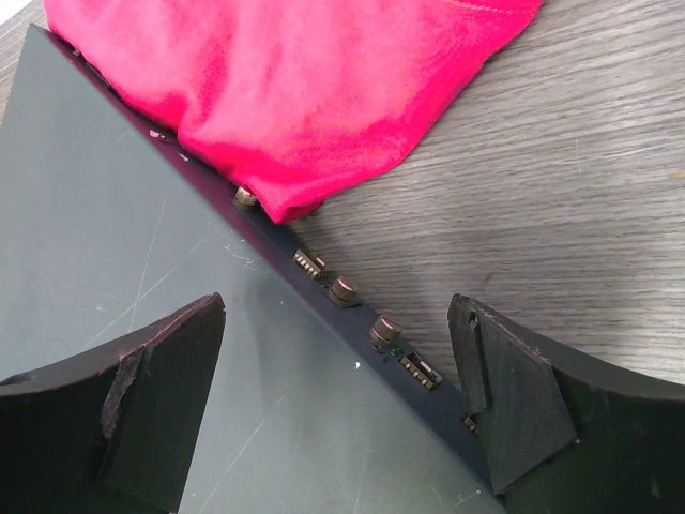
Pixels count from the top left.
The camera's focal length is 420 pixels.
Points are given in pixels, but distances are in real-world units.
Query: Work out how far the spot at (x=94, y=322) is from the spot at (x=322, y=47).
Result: 18.1 cm
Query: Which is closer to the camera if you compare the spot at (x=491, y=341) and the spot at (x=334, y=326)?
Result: the spot at (x=491, y=341)
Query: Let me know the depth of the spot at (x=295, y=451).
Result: 15.3 cm
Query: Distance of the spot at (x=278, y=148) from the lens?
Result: 18.9 cm
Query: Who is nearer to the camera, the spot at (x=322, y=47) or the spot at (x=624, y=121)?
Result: the spot at (x=624, y=121)
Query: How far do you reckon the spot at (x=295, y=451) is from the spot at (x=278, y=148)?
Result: 12.6 cm
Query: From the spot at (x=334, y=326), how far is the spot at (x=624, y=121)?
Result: 11.9 cm
